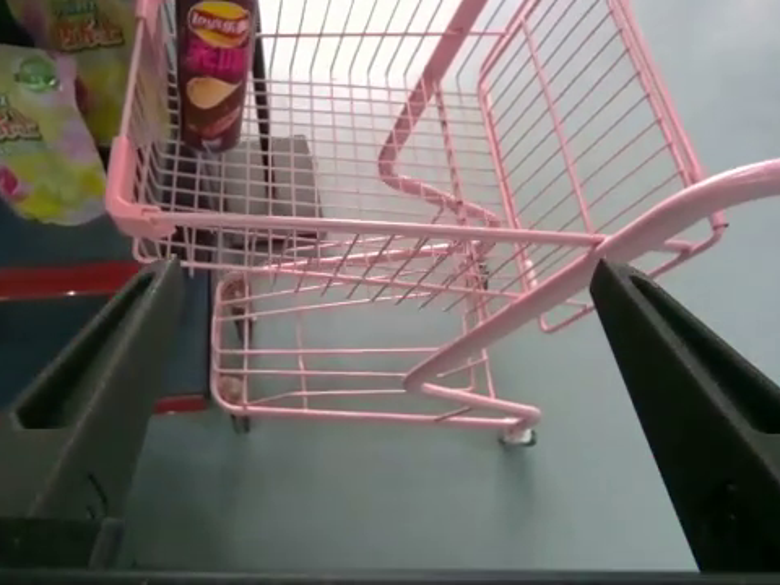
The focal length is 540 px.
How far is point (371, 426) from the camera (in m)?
1.10
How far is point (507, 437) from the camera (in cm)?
107.4
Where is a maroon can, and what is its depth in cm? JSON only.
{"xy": [207, 64], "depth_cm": 47.8}
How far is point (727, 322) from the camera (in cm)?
129.3
